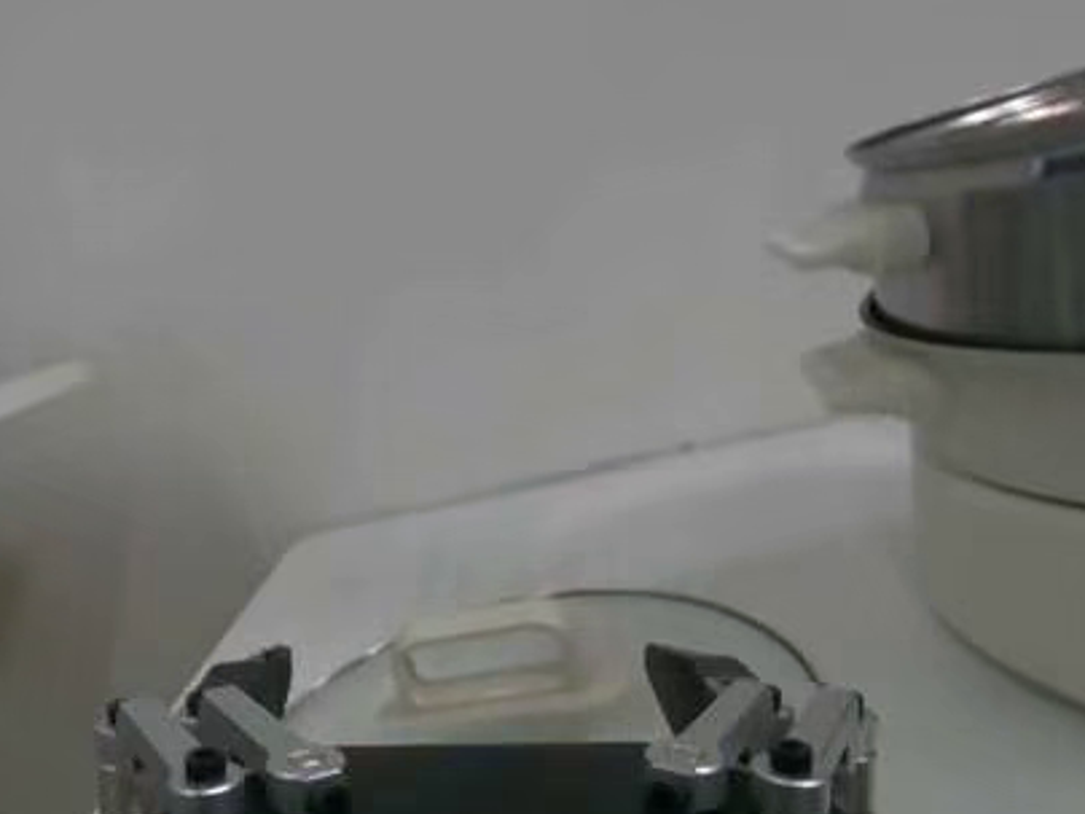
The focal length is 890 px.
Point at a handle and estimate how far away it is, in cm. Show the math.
Pixel: (498, 654)
Edges: (480, 610), (492, 698)
Span in pixels = sqrt((492 - 480)^2 + (698 - 610)^2) = 89 px
True span ≈ 4.1 cm
Depth = focal length * true span / span in pixels = 890 * 4.1 / 89 = 41.0 cm
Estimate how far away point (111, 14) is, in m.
0.705
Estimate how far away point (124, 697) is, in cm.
89.2
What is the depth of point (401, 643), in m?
0.411
